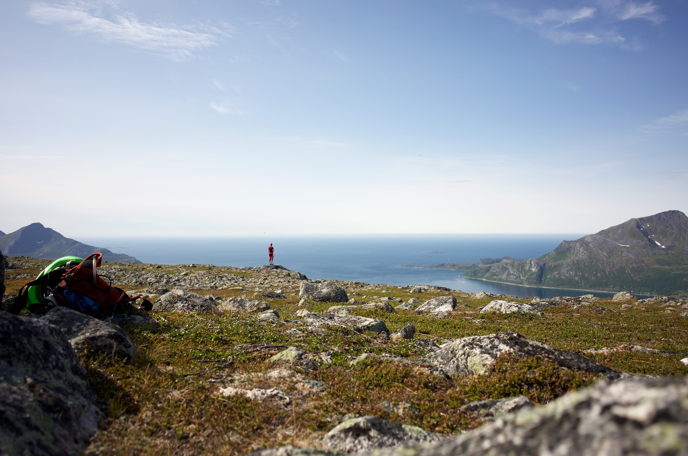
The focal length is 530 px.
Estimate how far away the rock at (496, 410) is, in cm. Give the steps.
Endpoints: (460, 410), (530, 401)
Actual size ~ 20.7 cm
Size in the image = sqrt((530 - 460)**2 + (410 - 401)**2) = 71 px
Depth = focal length * actual size / size in the image = 530 * 20.7 / 71 = 154.5 cm
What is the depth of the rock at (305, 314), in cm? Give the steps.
Endpoints: (297, 310), (317, 318)
Actual size ~ 12.3 cm
Size in the image = sqrt((317 - 297)**2 + (318 - 310)**2) = 22 px
Depth = focal length * actual size / size in the image = 530 * 12.3 / 22 = 296.3 cm
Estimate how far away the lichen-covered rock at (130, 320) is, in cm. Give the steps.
Endpoints: (110, 321), (154, 318)
Actual size ~ 21.3 cm
Size in the image = sqrt((154 - 110)**2 + (321 - 318)**2) = 44 px
Depth = focal length * actual size / size in the image = 530 * 21.3 / 44 = 256.6 cm
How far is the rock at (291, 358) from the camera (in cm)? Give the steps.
Endpoints: (271, 356), (318, 367)
Actual size ~ 19.6 cm
Size in the image = sqrt((318 - 271)**2 + (367 - 356)**2) = 48 px
Depth = focal length * actual size / size in the image = 530 * 19.6 / 48 = 216.4 cm
